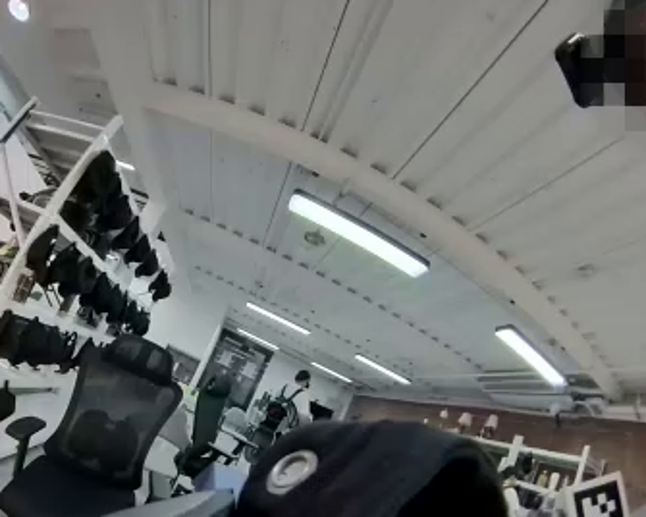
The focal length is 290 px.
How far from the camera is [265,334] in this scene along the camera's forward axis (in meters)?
5.358

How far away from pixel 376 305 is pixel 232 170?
8.567 feet

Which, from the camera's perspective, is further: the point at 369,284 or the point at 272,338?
the point at 272,338

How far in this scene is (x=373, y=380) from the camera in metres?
5.644

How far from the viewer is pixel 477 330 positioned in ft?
12.200

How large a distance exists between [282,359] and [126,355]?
4.663 metres

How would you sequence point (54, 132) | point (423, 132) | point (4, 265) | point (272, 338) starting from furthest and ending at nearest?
point (272, 338) → point (423, 132) → point (54, 132) → point (4, 265)

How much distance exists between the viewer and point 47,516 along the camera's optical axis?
1.377ft

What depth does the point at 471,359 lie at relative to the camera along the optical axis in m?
4.505

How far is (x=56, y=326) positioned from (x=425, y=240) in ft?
9.512

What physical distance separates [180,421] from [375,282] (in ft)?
9.202

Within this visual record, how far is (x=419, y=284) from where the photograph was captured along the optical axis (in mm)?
3428

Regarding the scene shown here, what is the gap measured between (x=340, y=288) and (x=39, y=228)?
3.601 meters

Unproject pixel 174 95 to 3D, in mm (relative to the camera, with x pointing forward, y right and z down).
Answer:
(2078, -1051, -1348)

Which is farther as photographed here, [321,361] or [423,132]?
[321,361]

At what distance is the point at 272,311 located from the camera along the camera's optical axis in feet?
16.679

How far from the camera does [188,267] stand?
16.565 ft

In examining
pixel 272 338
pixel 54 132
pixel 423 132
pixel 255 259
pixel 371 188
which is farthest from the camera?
pixel 272 338

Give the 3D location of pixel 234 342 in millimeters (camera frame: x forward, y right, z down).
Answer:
(5164, -1646, 1553)

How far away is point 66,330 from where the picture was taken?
1219mm

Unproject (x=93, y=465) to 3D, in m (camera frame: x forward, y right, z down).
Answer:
(0.793, -0.995, 0.886)

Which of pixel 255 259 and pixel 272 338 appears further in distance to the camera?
pixel 272 338

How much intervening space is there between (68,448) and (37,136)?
5.568 feet
